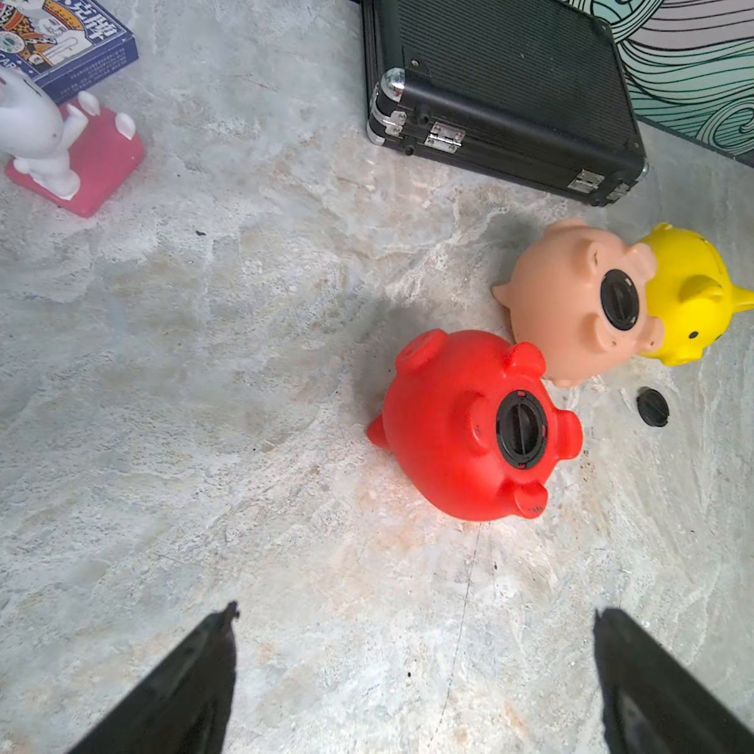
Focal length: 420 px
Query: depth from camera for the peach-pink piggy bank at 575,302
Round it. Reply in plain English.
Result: Somewhere near 12 inches.
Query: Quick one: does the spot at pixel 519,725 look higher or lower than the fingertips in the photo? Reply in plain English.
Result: The spot at pixel 519,725 is lower in the photo.
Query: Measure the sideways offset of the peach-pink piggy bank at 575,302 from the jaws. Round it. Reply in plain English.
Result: Should be 5 inches to the right.
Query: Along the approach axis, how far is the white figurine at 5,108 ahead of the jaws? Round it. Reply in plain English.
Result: The white figurine at 5,108 is 7 inches ahead.
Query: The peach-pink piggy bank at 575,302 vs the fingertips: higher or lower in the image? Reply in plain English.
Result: The peach-pink piggy bank at 575,302 is higher in the image.
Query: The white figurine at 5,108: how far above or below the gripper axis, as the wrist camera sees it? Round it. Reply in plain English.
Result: Jog 4 inches up.
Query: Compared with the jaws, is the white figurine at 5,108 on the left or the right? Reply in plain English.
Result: Going by the photo, left.
